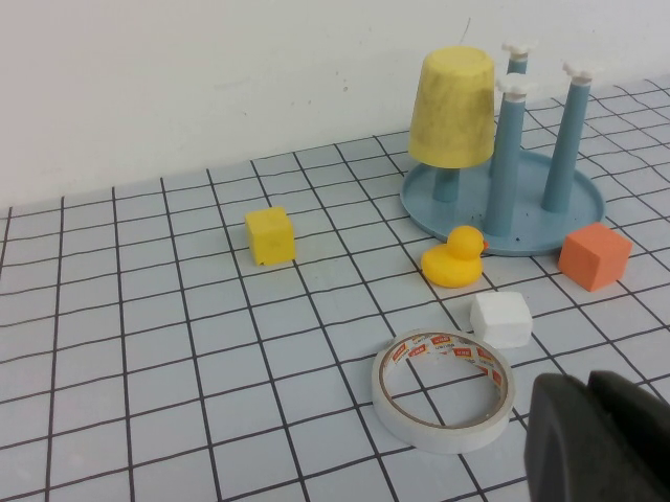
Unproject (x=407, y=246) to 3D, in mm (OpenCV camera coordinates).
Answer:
(63, -9, 564)

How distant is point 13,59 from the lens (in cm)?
57.1

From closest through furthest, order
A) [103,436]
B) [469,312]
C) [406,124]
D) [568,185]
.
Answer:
[103,436]
[469,312]
[568,185]
[406,124]

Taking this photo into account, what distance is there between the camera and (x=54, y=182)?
0.65 m

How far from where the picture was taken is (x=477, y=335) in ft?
1.50

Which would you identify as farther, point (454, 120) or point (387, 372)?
point (454, 120)

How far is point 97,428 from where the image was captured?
0.41m

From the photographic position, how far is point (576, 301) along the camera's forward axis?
1.633ft

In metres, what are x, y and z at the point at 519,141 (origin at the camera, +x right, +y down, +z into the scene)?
(0.150, -0.095, 0.526)

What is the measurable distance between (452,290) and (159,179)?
13.48 inches

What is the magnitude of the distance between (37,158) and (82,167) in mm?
41

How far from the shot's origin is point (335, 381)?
0.44 metres

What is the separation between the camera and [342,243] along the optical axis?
1.873 feet

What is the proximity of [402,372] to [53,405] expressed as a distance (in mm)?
235

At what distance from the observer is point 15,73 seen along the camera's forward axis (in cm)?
57.9

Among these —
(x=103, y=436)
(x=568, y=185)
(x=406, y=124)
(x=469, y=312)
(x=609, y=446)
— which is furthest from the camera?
(x=406, y=124)

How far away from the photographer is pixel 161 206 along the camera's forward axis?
2.063 ft

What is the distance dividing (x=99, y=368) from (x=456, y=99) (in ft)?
1.14

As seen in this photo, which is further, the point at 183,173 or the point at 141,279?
the point at 183,173

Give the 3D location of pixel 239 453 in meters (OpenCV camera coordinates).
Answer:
(-0.060, 0.121, 0.391)

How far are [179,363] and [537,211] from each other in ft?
1.16

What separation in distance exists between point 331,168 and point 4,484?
42.6 cm

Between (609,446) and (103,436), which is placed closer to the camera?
(609,446)
